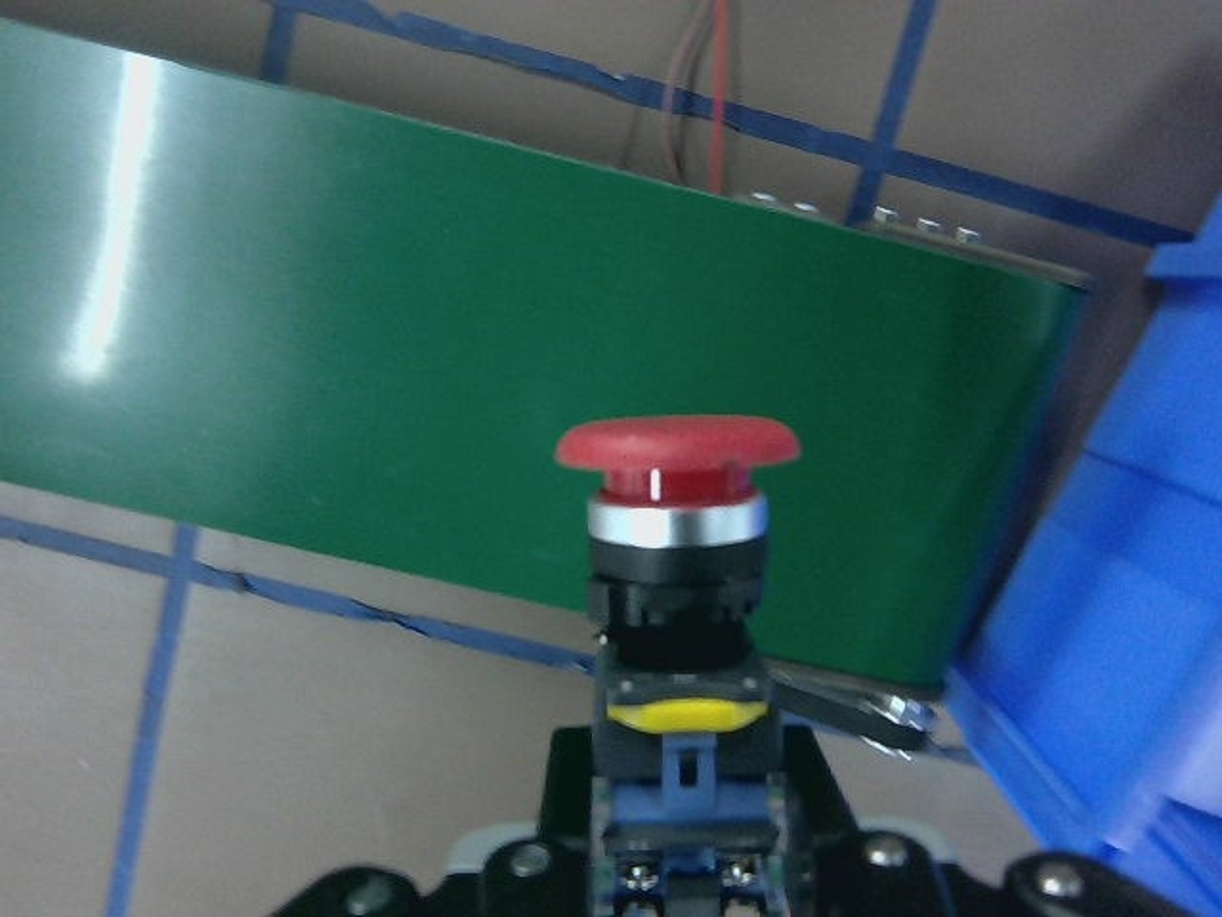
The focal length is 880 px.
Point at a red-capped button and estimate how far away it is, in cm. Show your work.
Position in the image: (690, 459)
Edges: (558, 460), (793, 460)
Size in the image = 793 - 558 = 235 px
True size: about 4.0 cm
Distance = focal length * true size / size in the image = 880 * 4.0 / 235 = 15.0 cm
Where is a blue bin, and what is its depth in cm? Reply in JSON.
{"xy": [1089, 679], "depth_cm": 32.5}
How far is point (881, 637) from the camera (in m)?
0.302
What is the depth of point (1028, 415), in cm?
29.3
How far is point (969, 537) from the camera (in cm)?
29.8
